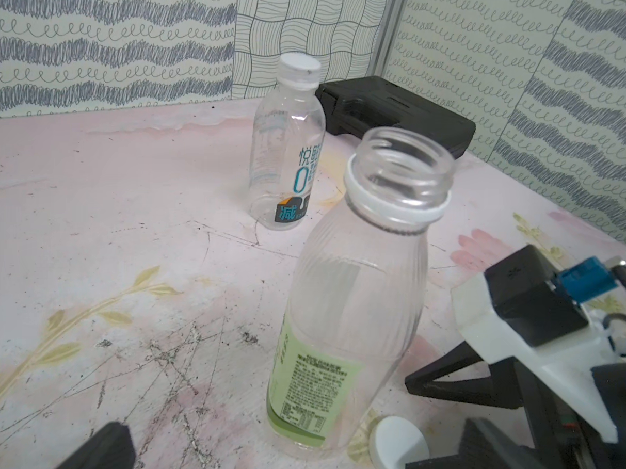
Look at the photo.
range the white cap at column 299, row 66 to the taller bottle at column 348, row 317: 24 centimeters
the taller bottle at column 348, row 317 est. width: 6 centimeters
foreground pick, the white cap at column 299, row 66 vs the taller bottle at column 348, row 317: the taller bottle
